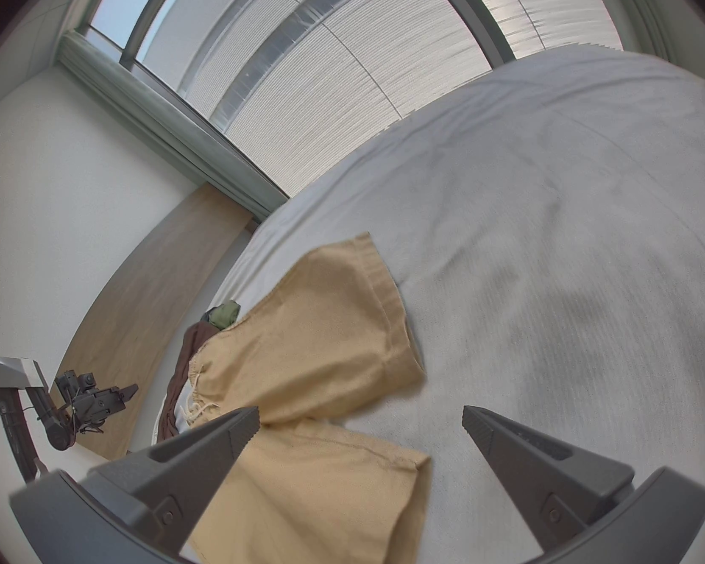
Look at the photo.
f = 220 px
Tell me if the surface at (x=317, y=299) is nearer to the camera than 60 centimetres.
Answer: yes
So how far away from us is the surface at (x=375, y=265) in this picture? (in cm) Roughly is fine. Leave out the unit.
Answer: 24
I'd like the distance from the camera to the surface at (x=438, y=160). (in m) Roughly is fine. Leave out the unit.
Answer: 0.32
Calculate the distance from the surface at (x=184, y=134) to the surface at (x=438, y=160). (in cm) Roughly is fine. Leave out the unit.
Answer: 140
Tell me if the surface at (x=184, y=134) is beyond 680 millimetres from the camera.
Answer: yes
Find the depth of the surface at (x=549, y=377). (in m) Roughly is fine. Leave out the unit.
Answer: 0.08
